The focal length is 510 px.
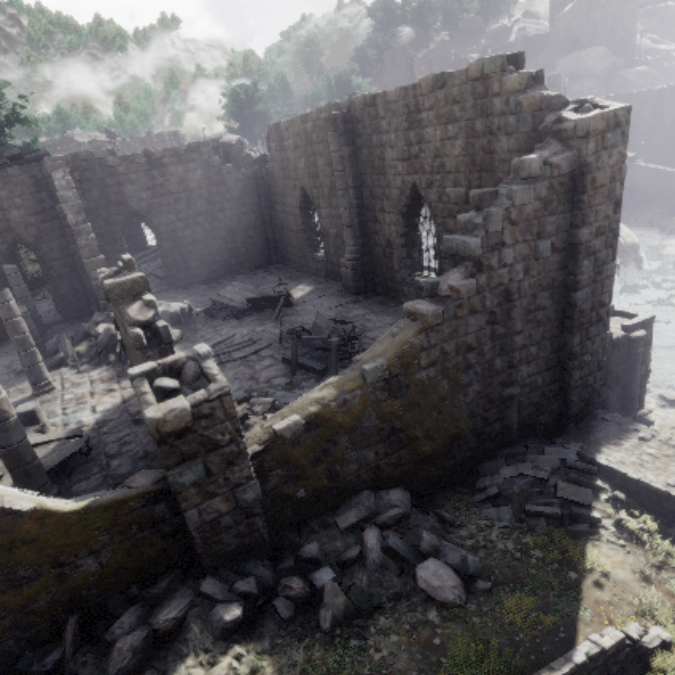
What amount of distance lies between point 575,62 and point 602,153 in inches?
3011

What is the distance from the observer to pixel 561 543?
9.86 meters

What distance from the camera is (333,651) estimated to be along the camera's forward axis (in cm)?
776

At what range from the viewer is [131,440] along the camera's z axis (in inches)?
489

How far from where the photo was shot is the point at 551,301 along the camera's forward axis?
12047mm

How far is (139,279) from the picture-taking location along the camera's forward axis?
34.1 feet

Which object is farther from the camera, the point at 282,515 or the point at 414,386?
the point at 414,386

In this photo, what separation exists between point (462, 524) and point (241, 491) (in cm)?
487

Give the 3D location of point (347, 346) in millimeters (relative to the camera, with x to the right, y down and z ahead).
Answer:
(323, 337, 15720)

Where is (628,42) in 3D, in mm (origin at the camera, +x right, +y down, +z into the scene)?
(40345, -40485, 74739)

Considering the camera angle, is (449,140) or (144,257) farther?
(144,257)

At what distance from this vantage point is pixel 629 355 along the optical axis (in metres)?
14.0

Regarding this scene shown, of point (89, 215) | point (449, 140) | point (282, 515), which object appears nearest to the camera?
point (282, 515)

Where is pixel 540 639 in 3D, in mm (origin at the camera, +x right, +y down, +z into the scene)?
(3300, 4916, 7817)

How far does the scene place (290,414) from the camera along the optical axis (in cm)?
971

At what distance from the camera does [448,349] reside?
10937 millimetres

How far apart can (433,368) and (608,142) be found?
19.6 ft

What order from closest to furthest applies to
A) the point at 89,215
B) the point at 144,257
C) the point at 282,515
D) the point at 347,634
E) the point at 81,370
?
the point at 347,634
the point at 282,515
the point at 81,370
the point at 89,215
the point at 144,257

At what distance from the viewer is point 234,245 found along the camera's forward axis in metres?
28.3

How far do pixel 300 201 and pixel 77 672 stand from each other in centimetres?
2038

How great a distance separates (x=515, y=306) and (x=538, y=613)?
249 inches

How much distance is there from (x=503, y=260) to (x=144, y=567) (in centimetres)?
926

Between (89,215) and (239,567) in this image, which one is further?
(89,215)
